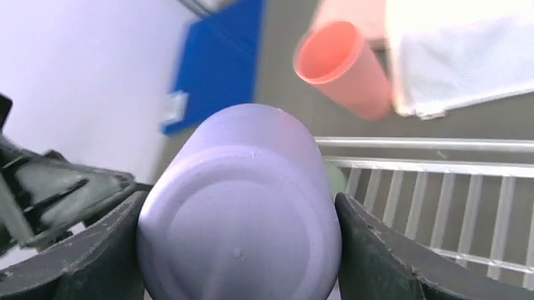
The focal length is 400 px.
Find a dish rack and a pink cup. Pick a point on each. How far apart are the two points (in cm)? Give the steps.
Dish rack: at (496, 206), depth ≈ 40.0 cm
Pink cup: at (336, 56), depth ≈ 51.5 cm
Gap in the image plane ≈ 22.4 cm
Depth gap = 51.5 - 40.0 = 11.5 cm
Straight-line distance = √(gap in the image plane² + depth gap²) = √(22.4² + 11.5²) = 25.2 cm
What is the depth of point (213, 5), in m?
0.989
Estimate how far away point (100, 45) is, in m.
0.842
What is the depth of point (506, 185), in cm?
40.1
